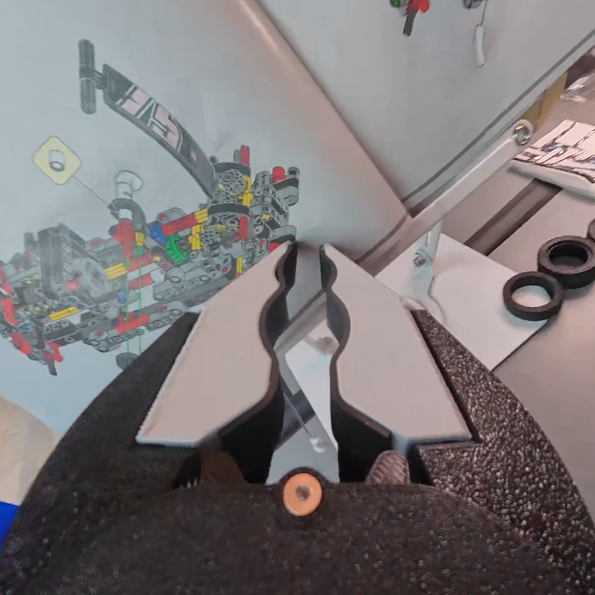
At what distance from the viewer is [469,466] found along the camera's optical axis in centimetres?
5.9

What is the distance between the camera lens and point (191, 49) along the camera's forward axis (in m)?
0.12

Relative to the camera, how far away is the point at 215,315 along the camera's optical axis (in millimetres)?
96

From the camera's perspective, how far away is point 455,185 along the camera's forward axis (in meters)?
0.16

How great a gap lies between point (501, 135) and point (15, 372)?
268 mm

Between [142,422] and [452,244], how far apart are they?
35.0 cm

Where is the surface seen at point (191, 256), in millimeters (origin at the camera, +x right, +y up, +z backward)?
(-46, 19, -150)

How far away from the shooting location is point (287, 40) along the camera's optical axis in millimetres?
133

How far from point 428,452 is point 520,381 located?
0.24 m

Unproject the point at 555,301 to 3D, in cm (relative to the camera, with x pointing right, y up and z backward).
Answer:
(20.4, -0.2, -24.8)

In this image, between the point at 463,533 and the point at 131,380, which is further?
the point at 131,380

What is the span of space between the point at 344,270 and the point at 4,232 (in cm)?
14.3

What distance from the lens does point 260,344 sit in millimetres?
86

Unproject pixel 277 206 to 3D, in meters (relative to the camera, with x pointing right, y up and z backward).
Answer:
(-0.008, 0.041, -0.144)

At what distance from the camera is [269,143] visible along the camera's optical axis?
135mm

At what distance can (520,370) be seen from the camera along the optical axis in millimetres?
252

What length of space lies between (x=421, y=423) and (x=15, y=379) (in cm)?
19.1

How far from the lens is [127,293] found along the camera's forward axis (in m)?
0.16
